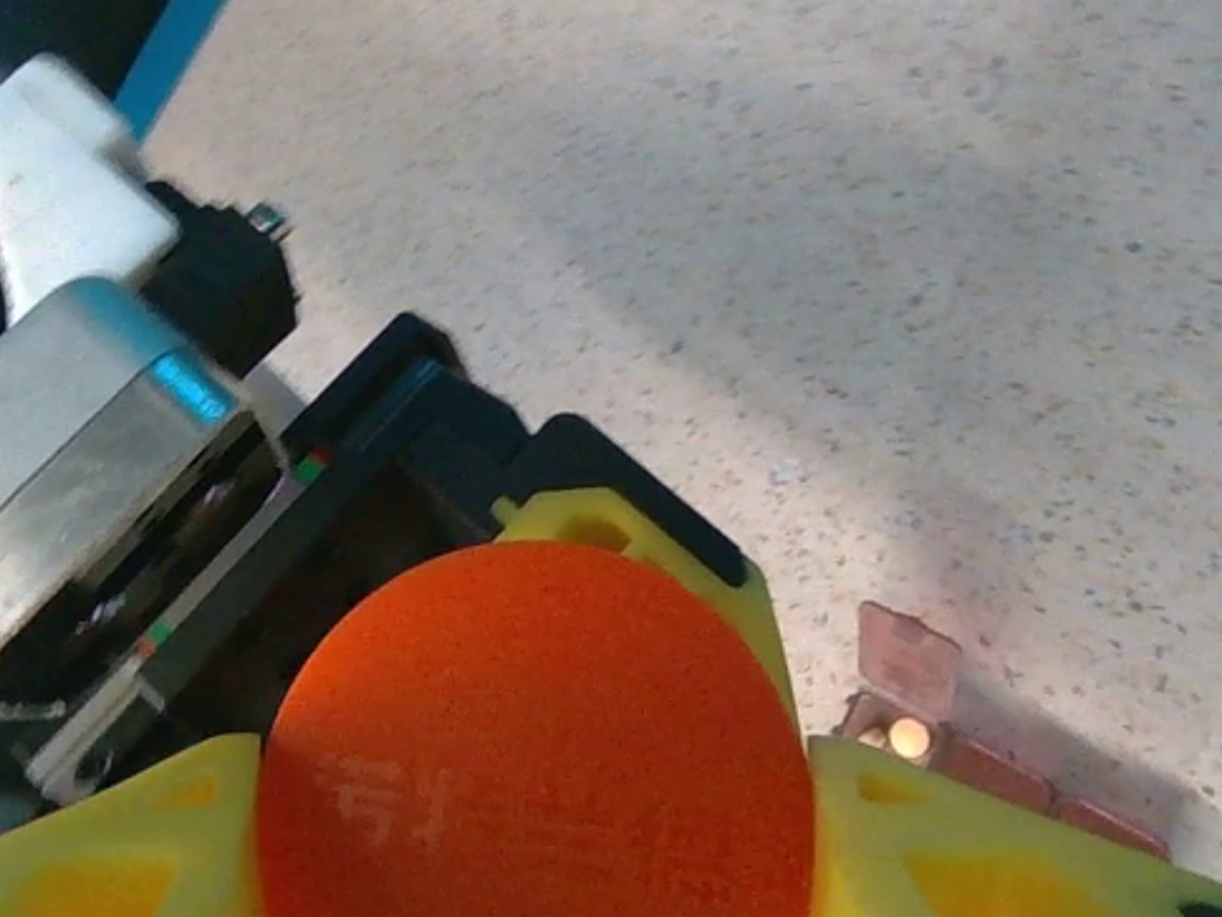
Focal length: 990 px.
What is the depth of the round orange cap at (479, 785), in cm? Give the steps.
Actual size: about 4.4 cm
Endpoints: (258, 785), (809, 785)
Size in pixels = 809 - 258 = 551 px
Depth = focal length * actual size / size in pixels = 990 * 4.4 / 551 = 7.9 cm
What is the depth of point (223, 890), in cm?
6.7
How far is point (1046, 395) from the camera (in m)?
0.30
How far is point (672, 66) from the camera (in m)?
0.40
